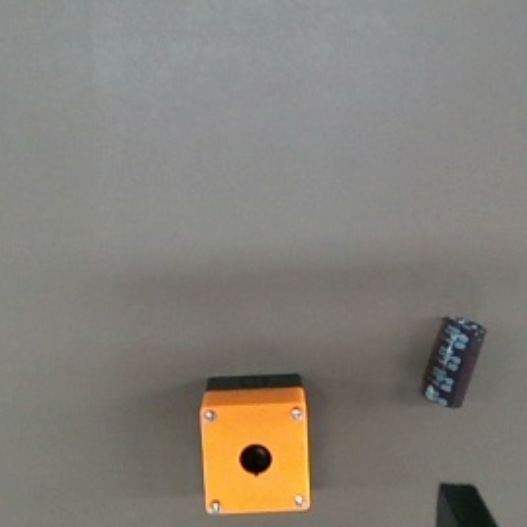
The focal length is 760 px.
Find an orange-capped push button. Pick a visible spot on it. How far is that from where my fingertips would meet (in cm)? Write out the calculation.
Where the fingertips would meet: pixel (221, 502), depth ≈ 16.4 cm
Orange-capped push button: pixel (255, 418), depth ≈ 51.0 cm
Forward = object depth - fingertip depth = 51.0 - 16.4 = 34.6 cm
Right of the fingertips ≈ 0.0 cm
Down from the fingertips ≈ 6.9 cm
Distance = √(forward² + right² + down²) = √(34.6² + 0.0² + 6.9²) = 35.3 cm
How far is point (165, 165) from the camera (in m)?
0.547
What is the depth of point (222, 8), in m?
0.532
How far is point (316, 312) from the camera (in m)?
0.562
